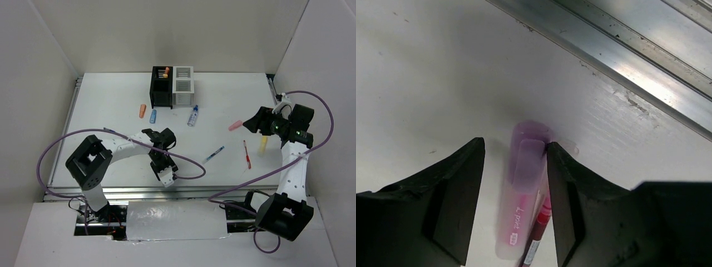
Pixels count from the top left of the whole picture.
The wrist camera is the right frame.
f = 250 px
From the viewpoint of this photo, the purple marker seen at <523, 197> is 16.2 centimetres away.
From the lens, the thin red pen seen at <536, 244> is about 19.0 centimetres away.
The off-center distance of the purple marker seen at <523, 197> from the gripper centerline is 0.6 centimetres right.
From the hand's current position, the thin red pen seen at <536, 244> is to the right.
